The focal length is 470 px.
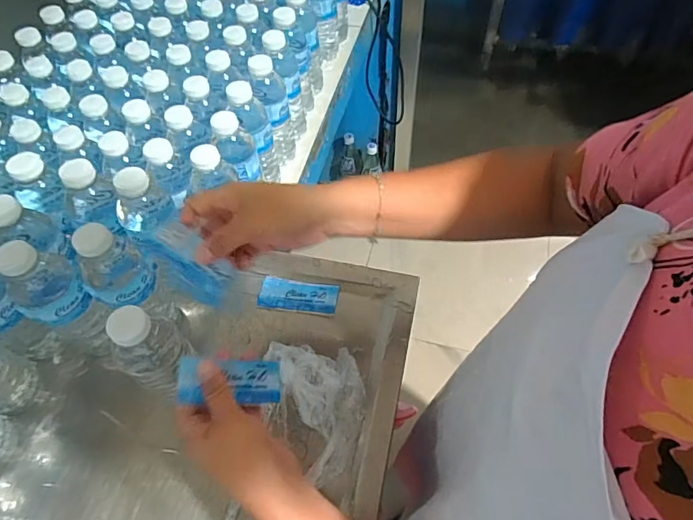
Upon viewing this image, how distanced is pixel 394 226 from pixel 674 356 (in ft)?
0.782

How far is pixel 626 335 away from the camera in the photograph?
0.234 meters

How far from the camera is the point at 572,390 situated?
247 mm

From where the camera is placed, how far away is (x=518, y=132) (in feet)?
6.731

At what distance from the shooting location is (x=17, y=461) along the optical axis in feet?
1.630

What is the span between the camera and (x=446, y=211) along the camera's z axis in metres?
0.409

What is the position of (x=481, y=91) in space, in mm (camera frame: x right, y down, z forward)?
(590, -740, 2058)

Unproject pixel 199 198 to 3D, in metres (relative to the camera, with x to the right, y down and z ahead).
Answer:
(-0.126, -0.052, 0.401)

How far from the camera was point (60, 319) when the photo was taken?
17.92 inches

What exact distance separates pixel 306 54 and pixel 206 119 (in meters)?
0.209

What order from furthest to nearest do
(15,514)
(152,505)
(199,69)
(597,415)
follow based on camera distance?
1. (199,69)
2. (15,514)
3. (152,505)
4. (597,415)

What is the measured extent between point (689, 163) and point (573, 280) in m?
0.094

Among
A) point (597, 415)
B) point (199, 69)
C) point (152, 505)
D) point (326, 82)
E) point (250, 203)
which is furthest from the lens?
point (326, 82)

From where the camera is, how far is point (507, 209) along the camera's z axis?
43.0 centimetres

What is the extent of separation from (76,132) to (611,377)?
1.940 feet

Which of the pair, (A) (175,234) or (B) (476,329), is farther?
(B) (476,329)

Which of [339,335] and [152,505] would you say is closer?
[152,505]

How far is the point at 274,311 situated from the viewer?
1.842 ft

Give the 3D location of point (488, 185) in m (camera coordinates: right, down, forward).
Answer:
(0.126, -0.066, 0.417)

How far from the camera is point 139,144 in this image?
0.631m

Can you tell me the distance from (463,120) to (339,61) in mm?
1271

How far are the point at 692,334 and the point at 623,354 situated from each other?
3.4 centimetres

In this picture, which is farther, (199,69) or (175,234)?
(199,69)
